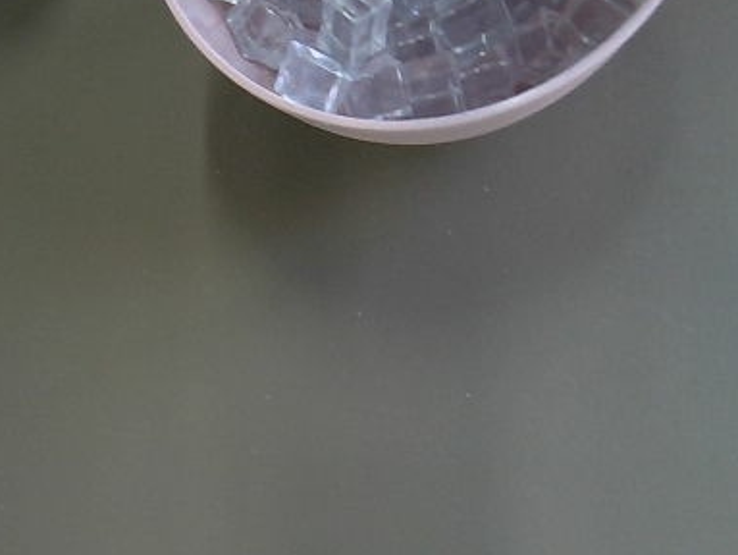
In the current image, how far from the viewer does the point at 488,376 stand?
375mm

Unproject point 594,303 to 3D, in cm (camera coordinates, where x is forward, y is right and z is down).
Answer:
(37.4, 9.2, 1.1)

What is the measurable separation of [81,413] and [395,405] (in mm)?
145

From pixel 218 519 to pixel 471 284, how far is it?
5.88 inches

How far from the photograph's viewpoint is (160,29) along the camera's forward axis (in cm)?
42.4

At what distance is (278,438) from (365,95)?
0.149 meters

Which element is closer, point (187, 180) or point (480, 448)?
point (480, 448)

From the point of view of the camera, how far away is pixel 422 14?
36.4 centimetres

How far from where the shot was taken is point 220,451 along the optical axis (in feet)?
1.264

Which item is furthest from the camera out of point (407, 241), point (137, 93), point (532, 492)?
point (137, 93)

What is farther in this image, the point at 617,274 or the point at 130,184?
the point at 130,184

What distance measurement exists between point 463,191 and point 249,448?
145mm

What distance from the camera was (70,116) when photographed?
1.390 ft

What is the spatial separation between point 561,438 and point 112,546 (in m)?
0.201

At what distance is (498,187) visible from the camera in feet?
1.273

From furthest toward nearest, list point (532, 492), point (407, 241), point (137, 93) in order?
point (137, 93) → point (407, 241) → point (532, 492)

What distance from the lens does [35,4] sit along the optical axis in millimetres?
437

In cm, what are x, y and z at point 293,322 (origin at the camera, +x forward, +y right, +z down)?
(39.0, -3.3, 2.0)

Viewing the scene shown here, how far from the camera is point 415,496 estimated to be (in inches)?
14.57

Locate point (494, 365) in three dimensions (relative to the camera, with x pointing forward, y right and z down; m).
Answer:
(0.375, 0.052, 0.037)

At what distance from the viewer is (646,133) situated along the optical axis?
38.3cm

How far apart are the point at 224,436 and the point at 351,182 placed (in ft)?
0.412

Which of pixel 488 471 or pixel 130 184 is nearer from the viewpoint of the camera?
pixel 488 471
